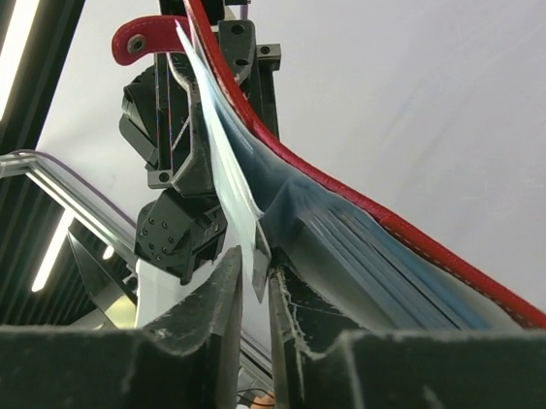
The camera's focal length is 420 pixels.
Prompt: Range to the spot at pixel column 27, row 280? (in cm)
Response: around 326.5 centimeters

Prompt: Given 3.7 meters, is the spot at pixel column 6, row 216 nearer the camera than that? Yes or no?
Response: yes

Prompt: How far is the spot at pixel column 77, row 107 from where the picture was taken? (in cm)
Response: around 79.5 centimeters

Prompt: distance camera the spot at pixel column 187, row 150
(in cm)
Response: around 23.3 centimeters

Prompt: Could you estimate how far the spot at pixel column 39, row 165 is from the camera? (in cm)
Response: around 84.5 centimeters

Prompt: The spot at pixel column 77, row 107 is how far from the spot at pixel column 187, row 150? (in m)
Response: around 0.671 meters

